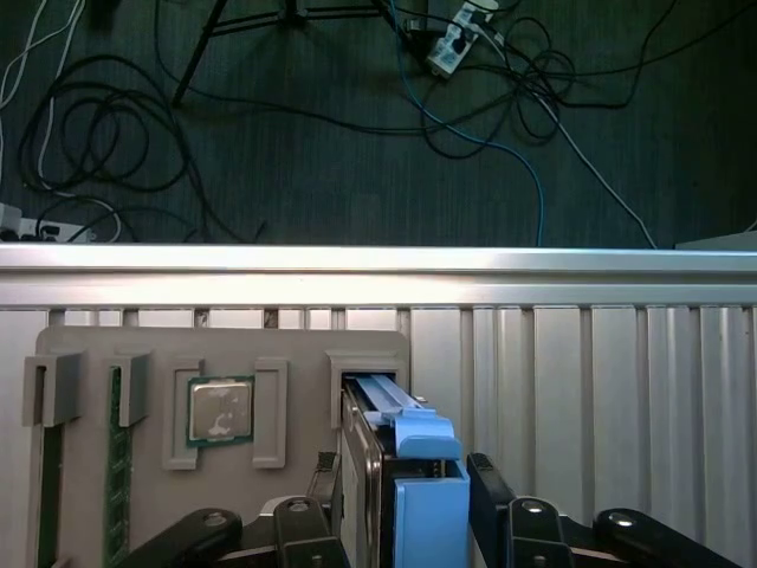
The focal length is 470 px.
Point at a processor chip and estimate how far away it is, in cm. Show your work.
Pixel: (219, 405)
Edges: (220, 378), (220, 444)
Apparent size = 444 - 378 = 66 px
True size ≈ 3.7 cm
Depth = focal length * true size / apparent size = 470 * 3.7 / 66 = 26.3 cm
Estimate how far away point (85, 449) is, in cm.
25.4
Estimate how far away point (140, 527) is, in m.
0.255
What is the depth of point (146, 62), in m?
1.097
